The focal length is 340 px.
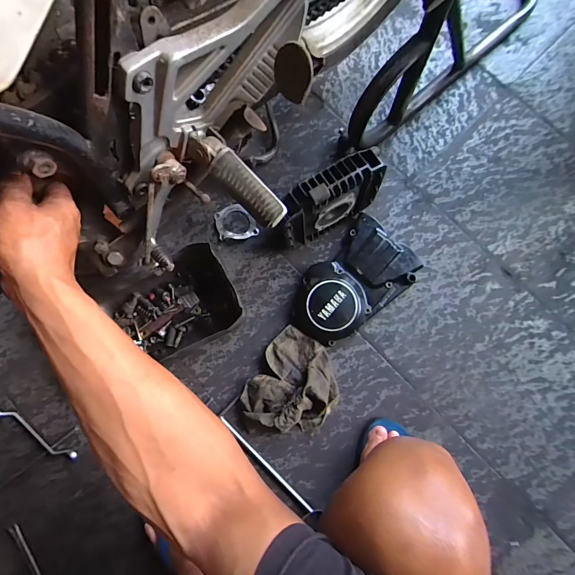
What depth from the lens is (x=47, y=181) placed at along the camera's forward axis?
0.341 m

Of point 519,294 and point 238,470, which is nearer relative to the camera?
point 238,470

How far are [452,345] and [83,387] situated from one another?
61.1 centimetres

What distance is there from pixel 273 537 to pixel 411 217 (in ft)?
1.985

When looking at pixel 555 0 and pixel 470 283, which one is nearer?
pixel 470 283

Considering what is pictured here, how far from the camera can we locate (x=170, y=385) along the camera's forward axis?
0.971ft

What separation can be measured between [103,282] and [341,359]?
1.550 ft

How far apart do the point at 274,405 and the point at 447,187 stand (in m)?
0.553

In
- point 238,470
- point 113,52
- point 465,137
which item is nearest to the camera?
point 113,52

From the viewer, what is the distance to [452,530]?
230 millimetres

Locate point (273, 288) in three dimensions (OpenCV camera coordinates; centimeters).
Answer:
(-2.8, 0.1, 67.6)

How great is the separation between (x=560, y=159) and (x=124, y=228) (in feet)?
2.761

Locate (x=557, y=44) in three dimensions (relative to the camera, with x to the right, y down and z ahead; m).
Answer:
(0.588, -0.530, 0.732)

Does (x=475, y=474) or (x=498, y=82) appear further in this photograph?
(x=498, y=82)

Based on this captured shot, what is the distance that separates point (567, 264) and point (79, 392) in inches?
32.89

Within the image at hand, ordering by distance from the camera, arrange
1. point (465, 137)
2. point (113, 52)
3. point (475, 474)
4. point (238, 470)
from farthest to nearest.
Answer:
point (465, 137), point (475, 474), point (238, 470), point (113, 52)

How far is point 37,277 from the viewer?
10.90 inches

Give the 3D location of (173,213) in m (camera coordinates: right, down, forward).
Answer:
(-0.240, -0.157, 0.708)

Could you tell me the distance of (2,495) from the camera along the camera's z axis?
2.107 ft

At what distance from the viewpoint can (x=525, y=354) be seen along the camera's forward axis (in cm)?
64.3

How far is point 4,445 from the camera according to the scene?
0.655 metres

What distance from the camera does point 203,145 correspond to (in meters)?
0.344

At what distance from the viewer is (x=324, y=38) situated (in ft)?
1.895
